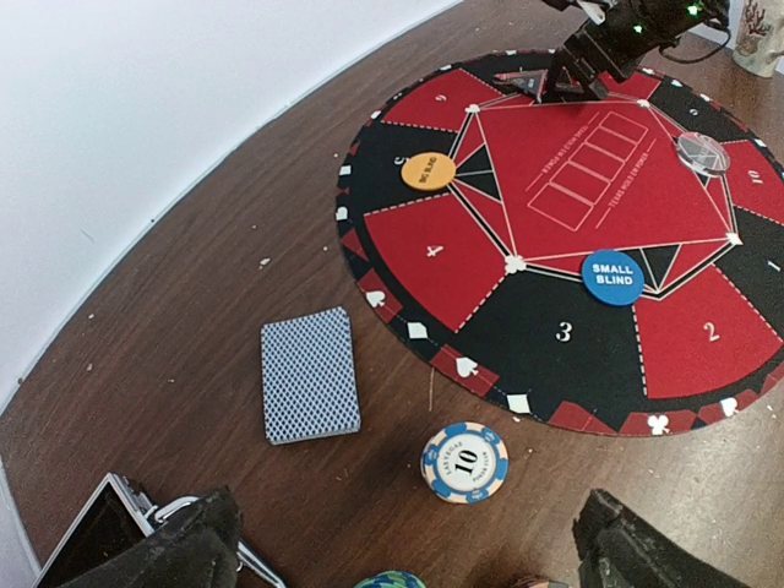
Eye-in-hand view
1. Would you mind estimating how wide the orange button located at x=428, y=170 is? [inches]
The orange button located at x=428, y=170: about 1.9 in.
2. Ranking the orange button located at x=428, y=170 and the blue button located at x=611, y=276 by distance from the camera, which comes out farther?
The orange button lies farther out.
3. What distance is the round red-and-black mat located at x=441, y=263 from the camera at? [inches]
The camera is 12.0 in from the round red-and-black mat located at x=441, y=263.
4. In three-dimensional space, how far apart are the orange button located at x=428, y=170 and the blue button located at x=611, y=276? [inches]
Just about 7.2 in.
